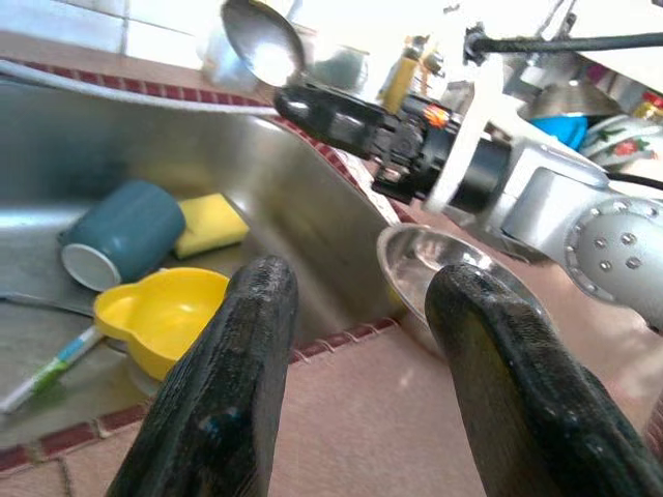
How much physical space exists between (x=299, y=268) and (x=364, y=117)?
0.312m

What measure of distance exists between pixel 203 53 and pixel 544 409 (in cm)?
50.1

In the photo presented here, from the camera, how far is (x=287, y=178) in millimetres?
503

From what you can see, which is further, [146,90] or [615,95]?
[615,95]

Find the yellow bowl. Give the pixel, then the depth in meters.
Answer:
(162, 314), 0.345 meters

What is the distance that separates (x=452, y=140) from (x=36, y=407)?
324 mm

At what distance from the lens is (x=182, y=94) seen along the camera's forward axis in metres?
0.429

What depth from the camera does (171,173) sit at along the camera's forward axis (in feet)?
1.529

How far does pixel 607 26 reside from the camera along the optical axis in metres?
0.687

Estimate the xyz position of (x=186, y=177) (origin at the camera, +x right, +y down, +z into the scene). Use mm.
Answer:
(-170, -79, 483)

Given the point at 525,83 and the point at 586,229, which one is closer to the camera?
the point at 586,229

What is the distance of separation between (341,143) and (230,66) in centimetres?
31.3

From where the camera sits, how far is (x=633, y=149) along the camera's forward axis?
742 millimetres

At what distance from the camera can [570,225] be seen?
202 mm

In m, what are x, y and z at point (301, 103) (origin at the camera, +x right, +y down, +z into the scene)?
(-0.015, -0.068, 0.200)

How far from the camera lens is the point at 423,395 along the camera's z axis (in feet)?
0.754

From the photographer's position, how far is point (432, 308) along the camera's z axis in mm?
103

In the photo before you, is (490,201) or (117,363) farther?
(117,363)
